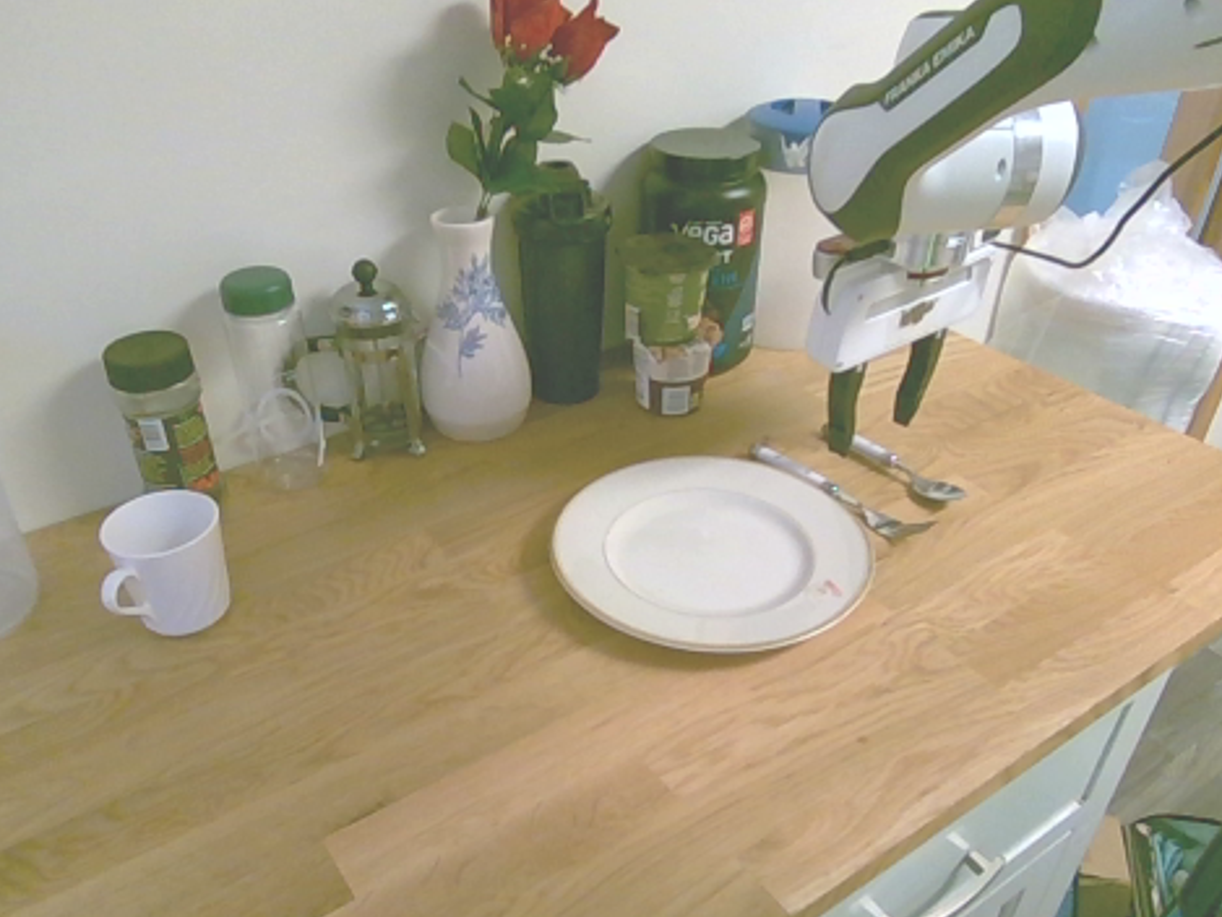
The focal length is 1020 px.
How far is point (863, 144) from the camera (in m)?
0.65
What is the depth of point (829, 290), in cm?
78.8
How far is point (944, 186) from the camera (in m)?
0.66
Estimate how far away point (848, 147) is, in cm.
65.6
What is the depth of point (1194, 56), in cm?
48.2
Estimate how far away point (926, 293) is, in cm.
84.8
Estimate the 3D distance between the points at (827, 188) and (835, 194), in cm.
0.8
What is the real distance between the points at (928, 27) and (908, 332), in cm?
23.4
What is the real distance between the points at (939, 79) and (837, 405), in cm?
33.7
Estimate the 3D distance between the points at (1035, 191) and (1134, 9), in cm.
19.8
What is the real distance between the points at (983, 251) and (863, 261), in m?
0.13
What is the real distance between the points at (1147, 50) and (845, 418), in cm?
41.5
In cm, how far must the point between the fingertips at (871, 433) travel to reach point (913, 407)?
4.6
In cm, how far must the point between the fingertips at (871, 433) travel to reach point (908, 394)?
4.9
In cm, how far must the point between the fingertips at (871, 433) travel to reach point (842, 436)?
5.3
